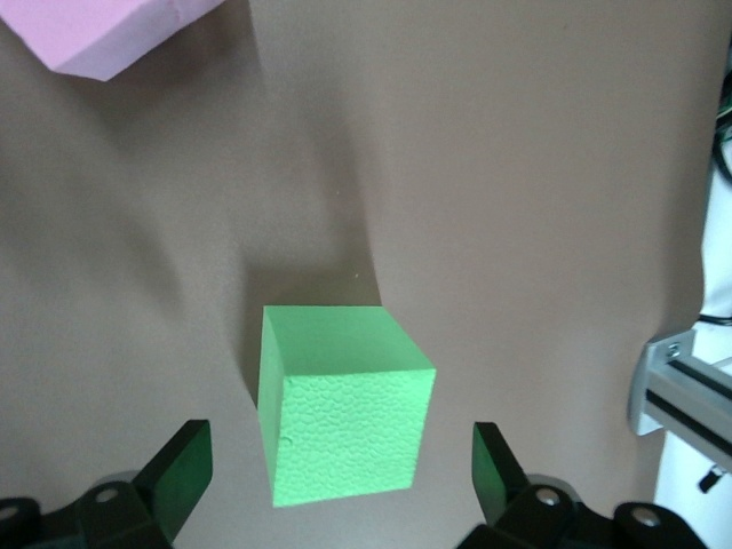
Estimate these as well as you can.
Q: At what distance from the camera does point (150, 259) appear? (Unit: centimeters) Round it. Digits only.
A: 18
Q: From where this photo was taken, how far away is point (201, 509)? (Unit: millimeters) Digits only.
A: 236
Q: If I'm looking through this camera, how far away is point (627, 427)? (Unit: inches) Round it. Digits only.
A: 13
